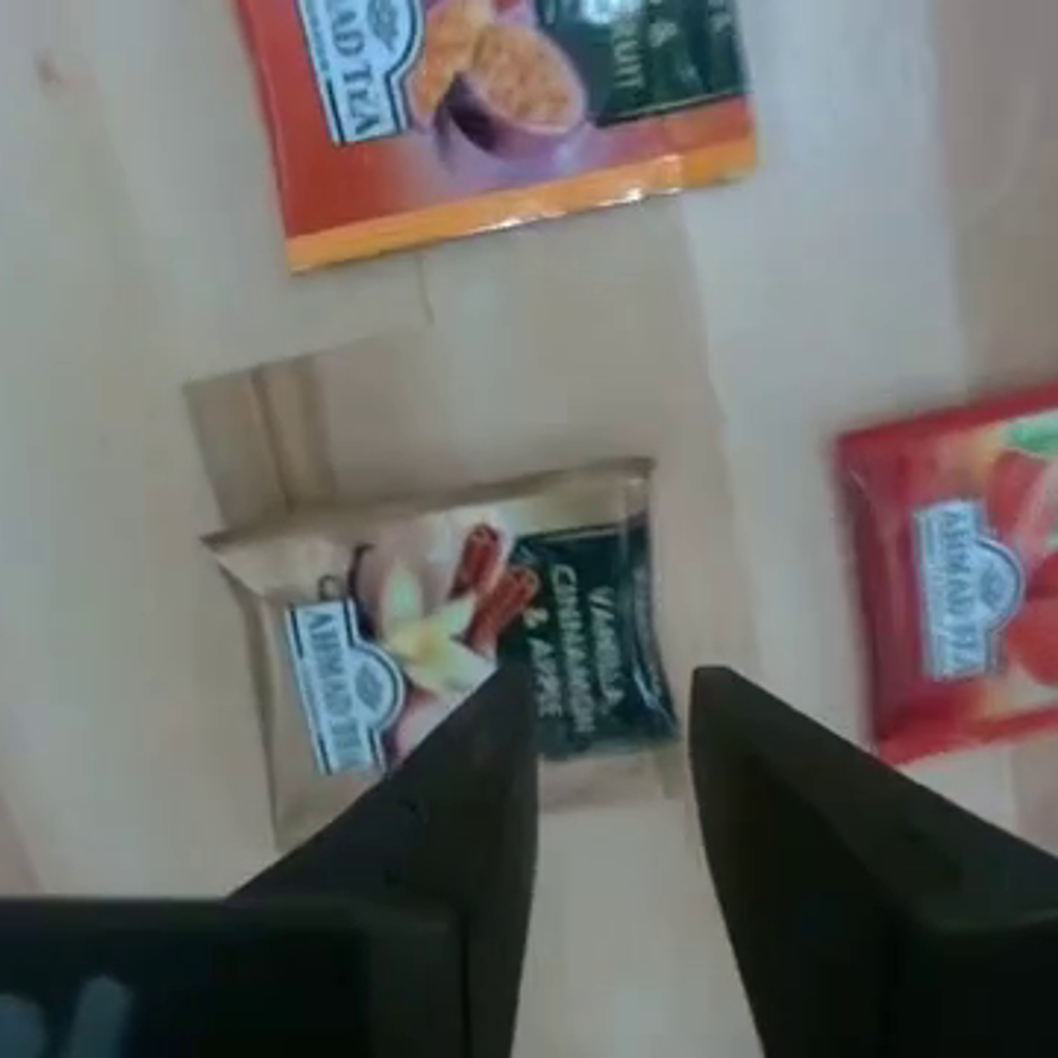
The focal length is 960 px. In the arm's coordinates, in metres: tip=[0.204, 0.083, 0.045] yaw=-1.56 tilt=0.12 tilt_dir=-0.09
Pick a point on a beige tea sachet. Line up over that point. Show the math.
Beige tea sachet: pixel (448, 648)
Where the gripper would land: (581, 564)
Error right in the image ≈ -0.023 m
Error up in the image ≈ -0.016 m
Image right, in the arm's axes = (cos(yaw), sin(yaw)) = (cos(-1.56), sin(-1.56)) = (0.011, -1.000)
Image up, in the arm's axes = (-sin(yaw), cos(yaw)) = (1.000, 0.011)
Move = error right * image right + error up * image up = -0.023 * (0.011, -1.000) + (-0.016) * (1.000, 0.011) = (-0.016, 0.023) m
Goal = tip + move = (0.204, 0.083) + (-0.016, 0.023) = (0.188, 0.106) m
Distance to move = sqrt((-0.016)^2 + 0.023^2) = 0.028 m
Lined up before the move (within 0.02 m)? 0.028 >= 0.02, so no
